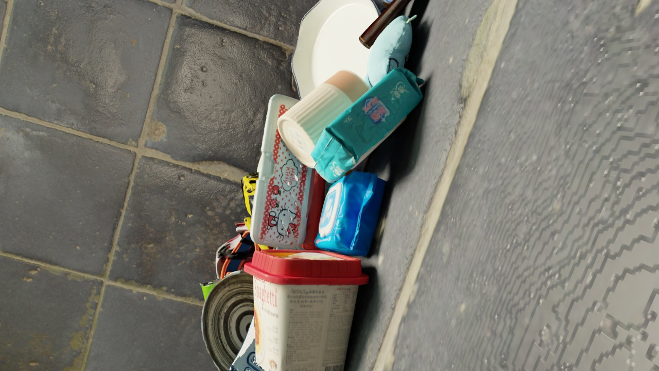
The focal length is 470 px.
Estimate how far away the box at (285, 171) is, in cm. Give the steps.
Opposite edges: (297, 100), (274, 247)
True size ~ 20.7 cm
Size in pixels = sqrt((297 - 274)**2 + (247 - 100)**2) = 149 px
Distance from the camera = focal length * true size / size in pixels = 470 * 20.7 / 149 = 65.3 cm
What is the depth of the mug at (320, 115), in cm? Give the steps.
Opposite edges: (352, 72), (294, 155)
True size ~ 13.0 cm
Size in pixels = sqrt((352 - 294)**2 + (155 - 72)**2) = 101 px
Distance from the camera = focal length * true size / size in pixels = 470 * 13.0 / 101 = 60.5 cm
